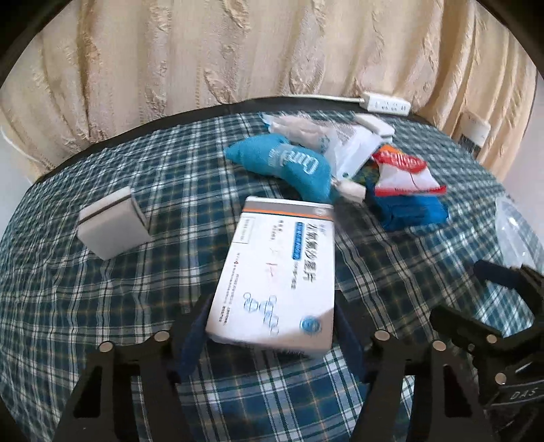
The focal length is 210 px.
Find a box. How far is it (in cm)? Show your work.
Pixel: (274, 293)
Endpoints: (224, 266), (334, 282)
Size in pixels = sqrt((334 - 224)^2 + (282 - 266)^2) = 111 px
Real size: about 6.0 cm
Depth = focal length * real size / size in pixels = 210 * 6.0 / 111 = 11.4 cm
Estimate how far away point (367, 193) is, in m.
0.196
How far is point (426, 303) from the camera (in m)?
0.124
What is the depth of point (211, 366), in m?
0.101
